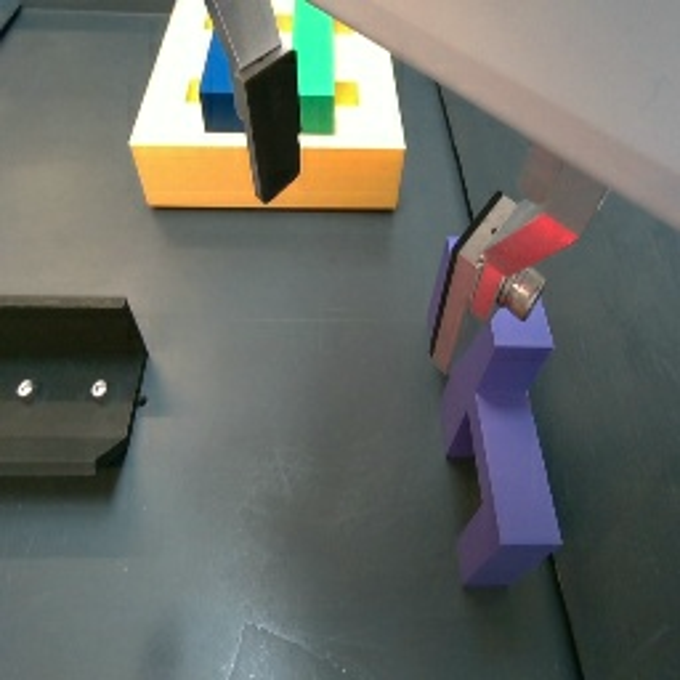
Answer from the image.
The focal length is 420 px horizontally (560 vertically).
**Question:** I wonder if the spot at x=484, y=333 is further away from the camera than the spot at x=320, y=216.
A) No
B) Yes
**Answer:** A)

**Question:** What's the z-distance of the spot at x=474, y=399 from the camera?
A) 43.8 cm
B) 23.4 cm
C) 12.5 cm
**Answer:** B)

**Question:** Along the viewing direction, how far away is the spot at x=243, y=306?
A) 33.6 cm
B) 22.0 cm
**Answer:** A)

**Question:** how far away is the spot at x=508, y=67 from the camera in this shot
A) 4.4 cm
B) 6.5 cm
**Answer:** B)

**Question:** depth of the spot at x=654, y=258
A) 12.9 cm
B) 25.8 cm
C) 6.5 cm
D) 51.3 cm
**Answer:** B)

